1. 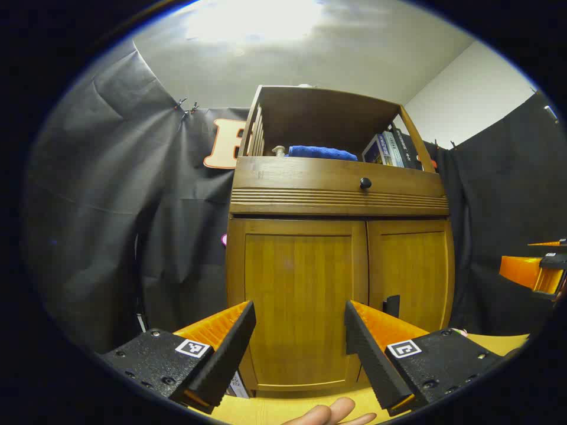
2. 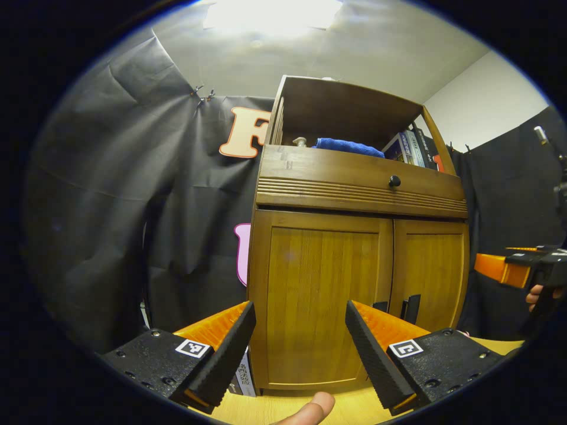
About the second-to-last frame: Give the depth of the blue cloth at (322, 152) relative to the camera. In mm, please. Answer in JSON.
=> {"value_mm": 423}
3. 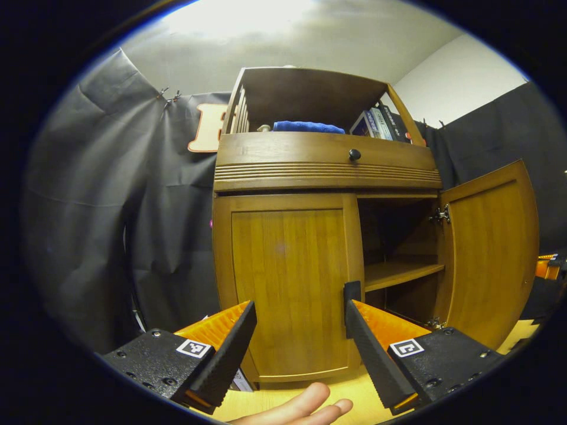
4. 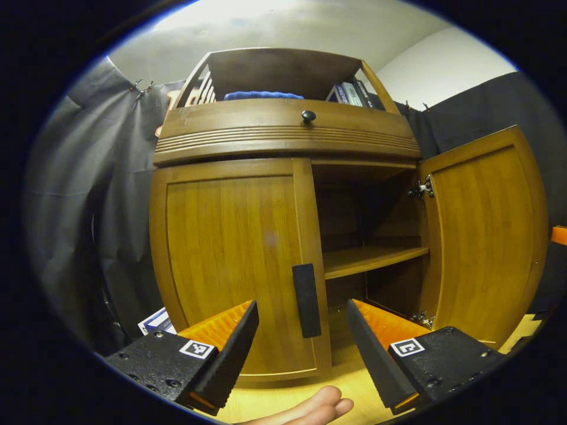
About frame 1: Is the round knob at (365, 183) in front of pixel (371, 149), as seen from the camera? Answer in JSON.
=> {"value": true}
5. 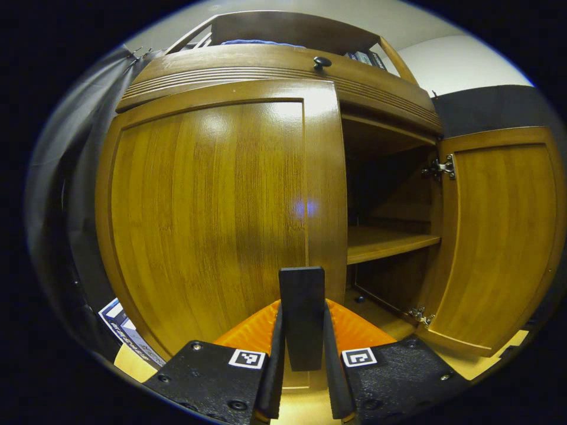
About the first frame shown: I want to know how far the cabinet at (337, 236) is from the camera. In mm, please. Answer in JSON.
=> {"value_mm": 344}
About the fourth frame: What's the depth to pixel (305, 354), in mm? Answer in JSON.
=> {"value_mm": 249}
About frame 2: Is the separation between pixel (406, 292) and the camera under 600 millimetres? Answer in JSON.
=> {"value": true}
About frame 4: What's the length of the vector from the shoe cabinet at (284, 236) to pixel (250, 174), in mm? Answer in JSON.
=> {"value_mm": 117}
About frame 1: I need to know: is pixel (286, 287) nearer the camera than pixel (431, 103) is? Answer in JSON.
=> {"value": true}
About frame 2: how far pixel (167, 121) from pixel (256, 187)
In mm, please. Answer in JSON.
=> {"value_mm": 582}
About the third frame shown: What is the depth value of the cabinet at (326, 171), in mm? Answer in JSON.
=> {"value_mm": 340}
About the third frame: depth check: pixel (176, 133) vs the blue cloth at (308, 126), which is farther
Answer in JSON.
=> {"value": "pixel (176, 133)"}
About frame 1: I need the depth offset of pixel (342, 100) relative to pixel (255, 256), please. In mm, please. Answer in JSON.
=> {"value_mm": 245}
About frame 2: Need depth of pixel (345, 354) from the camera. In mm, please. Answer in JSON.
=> {"value_mm": 262}
